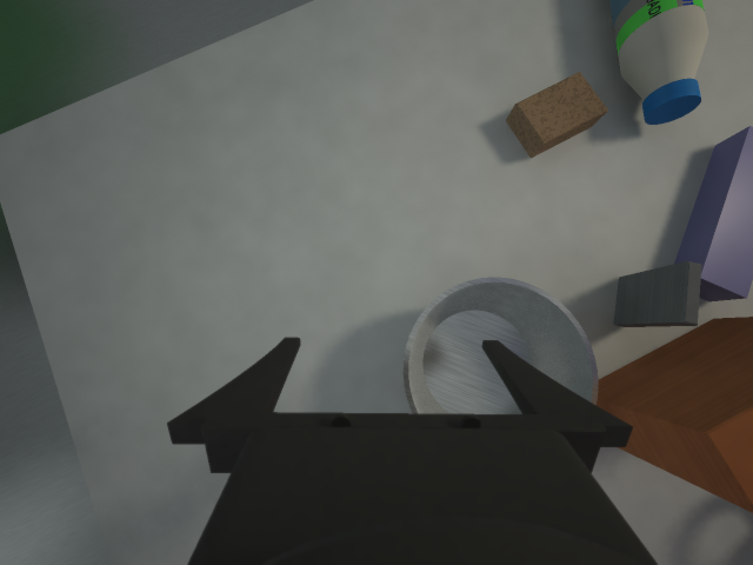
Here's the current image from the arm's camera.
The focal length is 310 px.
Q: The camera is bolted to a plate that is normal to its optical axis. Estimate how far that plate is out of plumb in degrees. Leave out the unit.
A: 81
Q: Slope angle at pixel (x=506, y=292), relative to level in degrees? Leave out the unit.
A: 76
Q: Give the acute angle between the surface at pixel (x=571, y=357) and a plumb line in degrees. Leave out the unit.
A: 14
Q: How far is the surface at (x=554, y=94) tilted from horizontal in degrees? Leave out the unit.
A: 0
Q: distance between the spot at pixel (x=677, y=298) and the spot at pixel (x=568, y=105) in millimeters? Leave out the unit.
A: 154
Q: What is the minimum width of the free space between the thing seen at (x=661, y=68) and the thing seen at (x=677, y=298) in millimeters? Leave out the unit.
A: 120
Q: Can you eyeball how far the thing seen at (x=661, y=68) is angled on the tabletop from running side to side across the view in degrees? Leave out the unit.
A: 90
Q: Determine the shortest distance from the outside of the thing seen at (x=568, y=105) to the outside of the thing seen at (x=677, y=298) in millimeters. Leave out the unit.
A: 112
